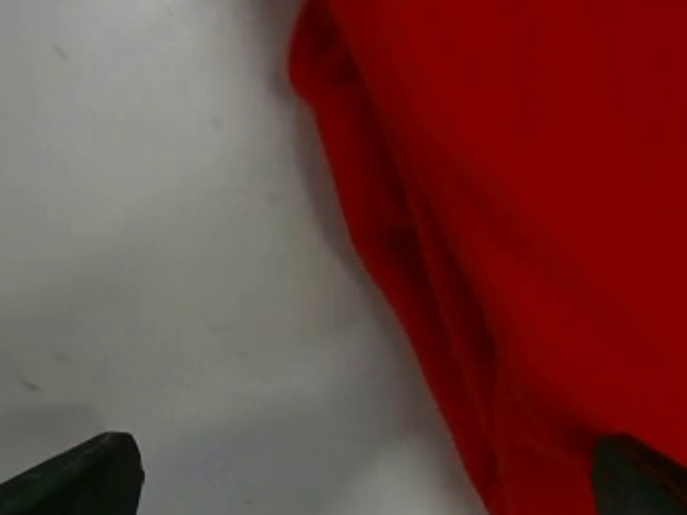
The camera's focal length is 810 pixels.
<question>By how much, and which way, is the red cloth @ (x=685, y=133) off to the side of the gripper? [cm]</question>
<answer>Close to 6.5 cm to the right.</answer>
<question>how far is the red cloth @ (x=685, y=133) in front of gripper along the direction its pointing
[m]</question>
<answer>0.056 m or so.</answer>
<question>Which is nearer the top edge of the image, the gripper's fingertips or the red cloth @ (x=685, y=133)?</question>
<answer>The red cloth @ (x=685, y=133) is closer to the top edge than the gripper's fingertips.</answer>
